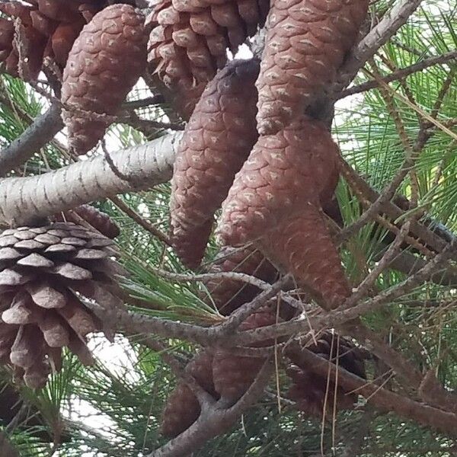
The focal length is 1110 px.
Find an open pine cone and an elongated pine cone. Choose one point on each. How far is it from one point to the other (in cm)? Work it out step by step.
Open pine cone: at (319, 385), depth ~ 84.2 cm
Elongated pine cone: at (212, 155), depth ~ 54.1 cm
Gap in the image plane ~ 17.4 cm
Depth gap = 84.2 - 54.1 = 30.1 cm
Straight-line distance = sqrt(gap in the image plane**2 + depth gap**2) = sqrt(17.4**2 + 30.1**2) = 34.8 cm
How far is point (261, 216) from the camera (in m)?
0.514
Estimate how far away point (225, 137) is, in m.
0.545
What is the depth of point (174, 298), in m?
0.745
